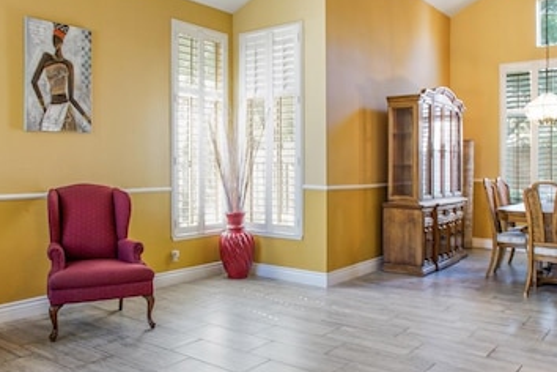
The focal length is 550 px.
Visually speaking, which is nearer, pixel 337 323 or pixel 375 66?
pixel 337 323

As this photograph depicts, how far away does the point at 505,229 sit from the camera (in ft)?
23.5

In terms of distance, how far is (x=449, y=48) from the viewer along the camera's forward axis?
856 cm

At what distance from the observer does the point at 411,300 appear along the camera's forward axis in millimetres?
5079

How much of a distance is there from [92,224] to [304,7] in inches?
123

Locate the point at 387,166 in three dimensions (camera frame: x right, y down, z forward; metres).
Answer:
(1.29, -0.22, 6.71)

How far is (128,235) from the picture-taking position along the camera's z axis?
4959 mm

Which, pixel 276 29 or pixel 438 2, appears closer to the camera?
pixel 276 29

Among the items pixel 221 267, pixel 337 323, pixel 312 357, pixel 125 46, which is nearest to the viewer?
pixel 312 357

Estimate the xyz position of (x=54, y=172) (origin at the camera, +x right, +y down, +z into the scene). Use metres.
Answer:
(-1.91, -0.11, 4.53)

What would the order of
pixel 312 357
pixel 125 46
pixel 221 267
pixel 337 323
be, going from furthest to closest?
pixel 221 267, pixel 125 46, pixel 337 323, pixel 312 357

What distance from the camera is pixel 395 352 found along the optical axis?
143 inches

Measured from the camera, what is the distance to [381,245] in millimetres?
6671

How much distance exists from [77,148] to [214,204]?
1826 mm

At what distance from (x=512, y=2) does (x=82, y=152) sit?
637cm

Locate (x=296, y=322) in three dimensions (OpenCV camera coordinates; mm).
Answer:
(136, 1083, 4322)

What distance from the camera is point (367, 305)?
4908mm

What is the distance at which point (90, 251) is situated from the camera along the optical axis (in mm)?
4323

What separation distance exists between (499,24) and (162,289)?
240 inches

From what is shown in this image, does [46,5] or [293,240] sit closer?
[46,5]

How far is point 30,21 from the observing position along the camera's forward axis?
434 cm

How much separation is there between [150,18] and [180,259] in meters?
2.45

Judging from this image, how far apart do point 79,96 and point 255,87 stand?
2104 millimetres
